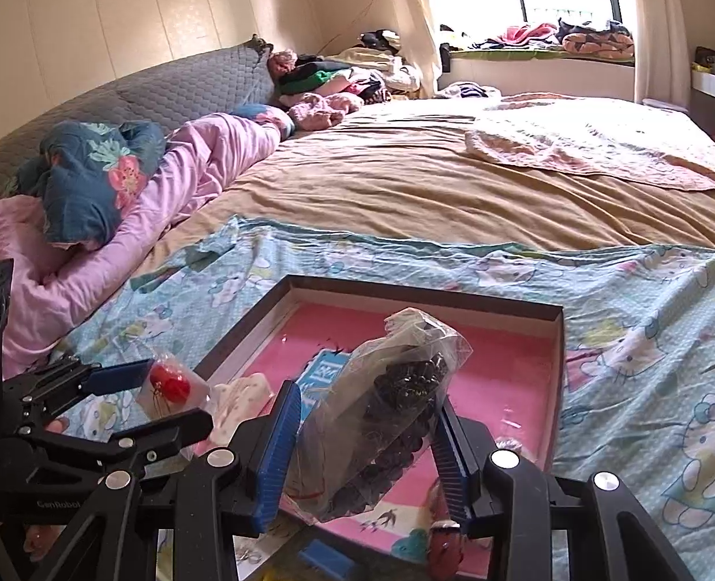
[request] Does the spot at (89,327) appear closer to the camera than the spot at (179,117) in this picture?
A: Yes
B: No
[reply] A: Yes
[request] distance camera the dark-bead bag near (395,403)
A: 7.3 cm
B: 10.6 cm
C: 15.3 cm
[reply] B: 10.6 cm
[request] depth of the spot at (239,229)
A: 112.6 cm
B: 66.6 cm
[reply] B: 66.6 cm
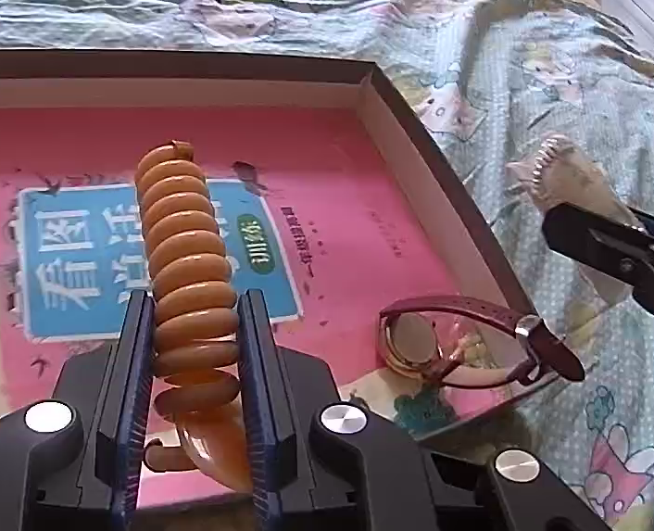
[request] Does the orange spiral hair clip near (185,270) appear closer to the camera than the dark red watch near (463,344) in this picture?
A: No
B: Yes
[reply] B: Yes
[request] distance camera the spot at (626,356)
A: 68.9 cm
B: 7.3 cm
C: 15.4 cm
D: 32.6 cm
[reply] D: 32.6 cm
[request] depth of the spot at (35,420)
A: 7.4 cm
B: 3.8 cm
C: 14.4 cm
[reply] A: 7.4 cm
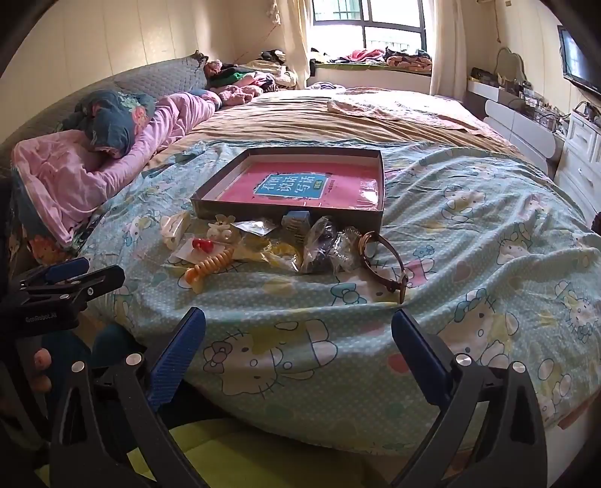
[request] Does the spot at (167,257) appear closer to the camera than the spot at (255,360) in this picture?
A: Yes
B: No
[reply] B: No
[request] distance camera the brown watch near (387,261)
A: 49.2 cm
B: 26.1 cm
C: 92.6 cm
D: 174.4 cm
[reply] B: 26.1 cm
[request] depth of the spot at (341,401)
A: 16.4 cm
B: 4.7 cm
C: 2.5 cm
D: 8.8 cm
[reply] A: 16.4 cm
